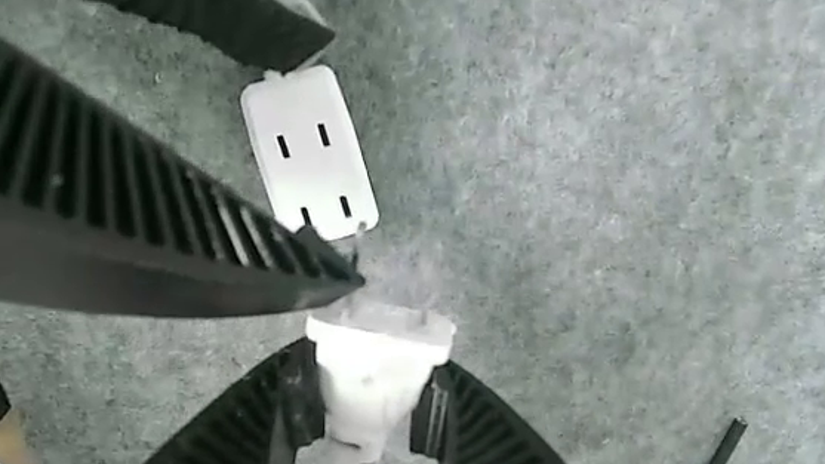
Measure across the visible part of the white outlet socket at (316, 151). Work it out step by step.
True size ≈ 3.0 cm
Opposite edges: (259, 169), (357, 140)
Apparent size = √((357 − 259)² + (169 − 140)²) = 102 px
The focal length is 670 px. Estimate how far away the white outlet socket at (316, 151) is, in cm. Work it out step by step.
Depth = focal length × true size / apparent size = 670 × 3.0 / 102 = 19.7 cm
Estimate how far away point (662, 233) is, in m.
0.24
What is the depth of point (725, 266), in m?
0.25
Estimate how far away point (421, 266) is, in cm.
23.2
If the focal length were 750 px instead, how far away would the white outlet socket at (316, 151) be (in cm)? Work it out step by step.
Depth = focal length × true size / apparent size = 750 × 3.0 / 102 = 22.1 cm
